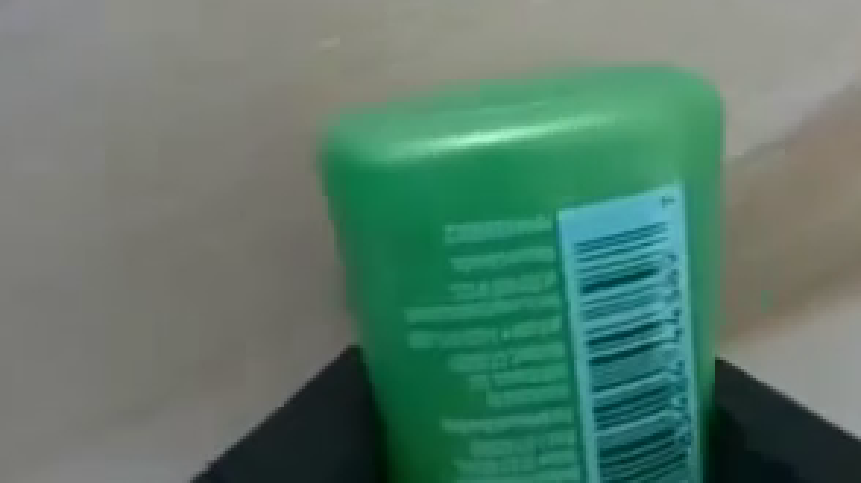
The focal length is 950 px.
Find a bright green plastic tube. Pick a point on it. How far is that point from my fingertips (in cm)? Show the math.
Where the fingertips would meet: at (527, 405), depth ≈ 11.0 cm
Bright green plastic tube: at (540, 349), depth ≈ 7.9 cm
Ahead = object depth - fingertip depth = 7.9 - 11.0 = -3.1 cm
Right of the fingertips ≈ -0.2 cm
Down from the fingertips ≈ -1.0 cm
Straight-line distance = √(ahead² + right² + down²) = √((-3.1)² + (-0.2)² + (-1.0)²) = 3.3 cm
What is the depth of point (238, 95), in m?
0.084
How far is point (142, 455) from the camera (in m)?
0.093
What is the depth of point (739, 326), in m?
0.101
